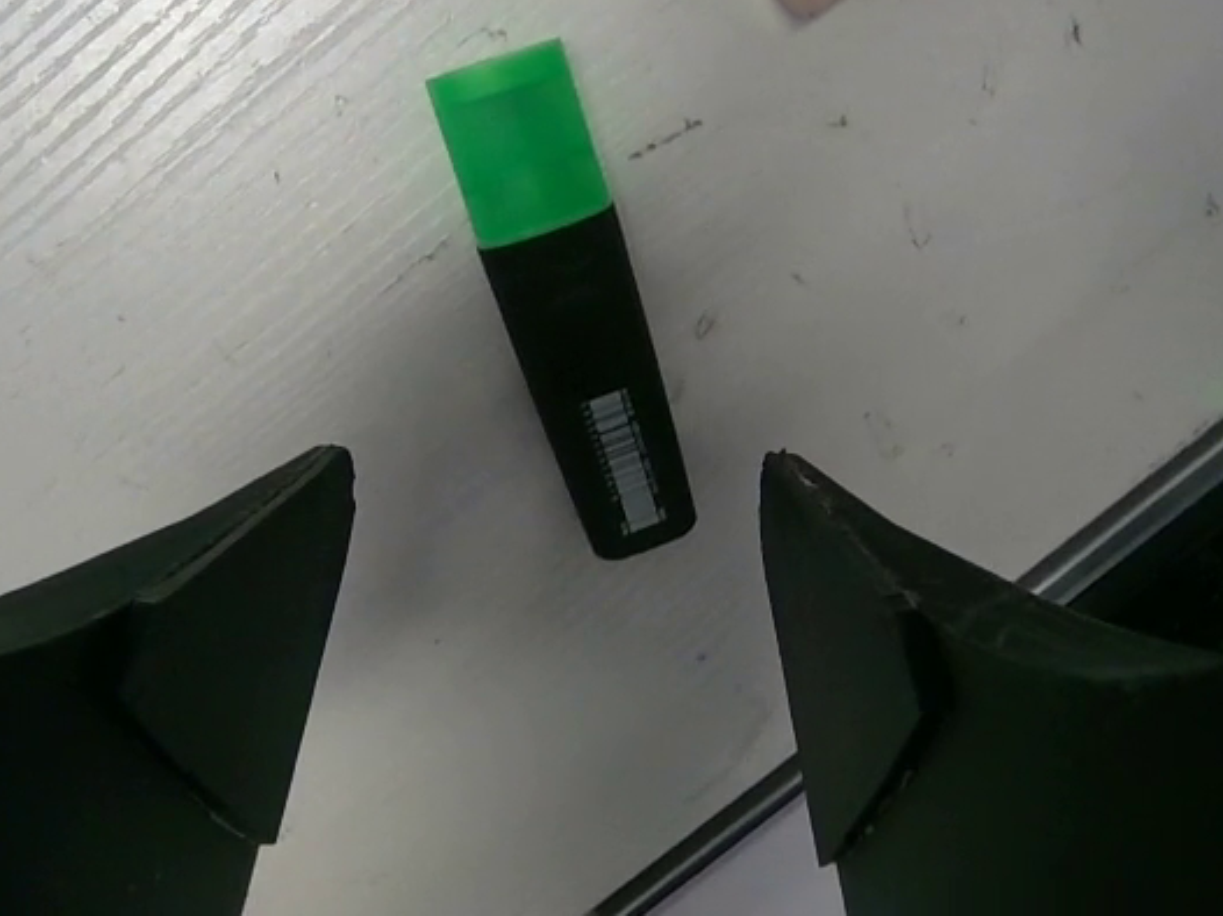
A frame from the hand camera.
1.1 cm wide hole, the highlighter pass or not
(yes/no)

No

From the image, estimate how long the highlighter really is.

10.4 cm

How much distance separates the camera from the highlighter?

17.7 cm

